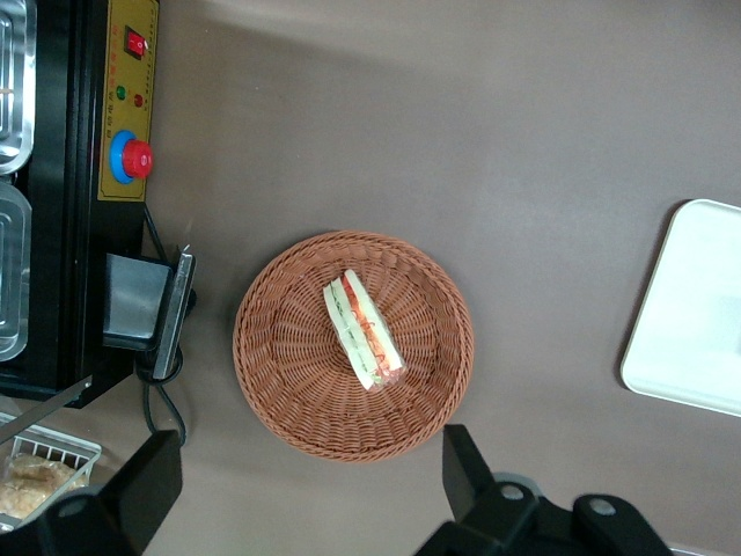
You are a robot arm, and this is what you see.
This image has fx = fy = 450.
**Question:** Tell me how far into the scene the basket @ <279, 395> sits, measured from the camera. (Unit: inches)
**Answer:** 23.0 inches.

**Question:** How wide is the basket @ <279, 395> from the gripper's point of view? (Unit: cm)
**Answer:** 29.0 centimetres.

